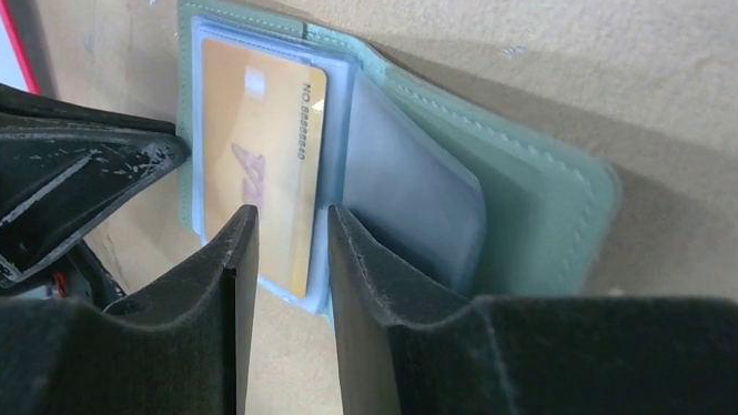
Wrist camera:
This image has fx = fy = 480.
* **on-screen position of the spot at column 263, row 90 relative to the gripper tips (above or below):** above
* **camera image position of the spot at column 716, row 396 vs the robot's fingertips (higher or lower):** lower
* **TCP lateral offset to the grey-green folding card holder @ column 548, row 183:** 6 cm right
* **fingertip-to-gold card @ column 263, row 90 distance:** 4 cm
